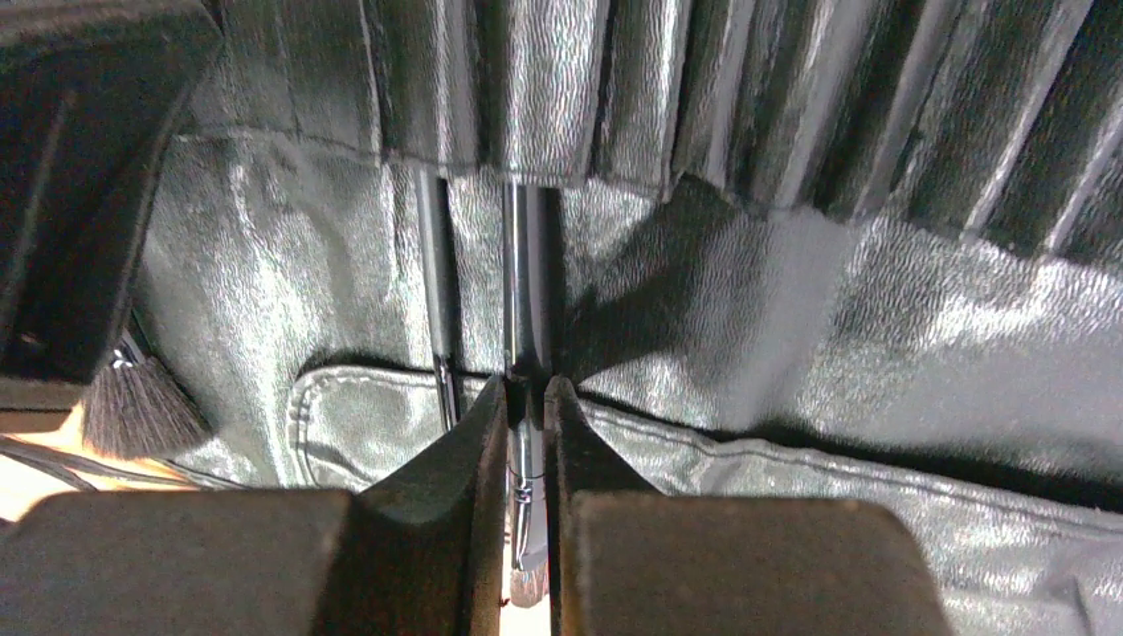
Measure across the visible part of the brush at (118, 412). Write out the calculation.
Real size ~ 3.6 cm
Edges: (83, 438), (171, 376)
Size in the image = sqrt((171 - 83)**2 + (438 - 376)**2) = 108 px
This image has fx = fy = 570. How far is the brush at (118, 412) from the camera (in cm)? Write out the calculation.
Depth = focal length * real size / size in the image = 570 * 3.6 / 108 = 19.0 cm
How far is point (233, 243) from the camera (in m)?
0.151
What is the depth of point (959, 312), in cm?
11.3
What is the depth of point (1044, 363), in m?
0.114
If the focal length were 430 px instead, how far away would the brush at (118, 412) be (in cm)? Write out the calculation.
Depth = focal length * real size / size in the image = 430 * 3.6 / 108 = 14.3 cm
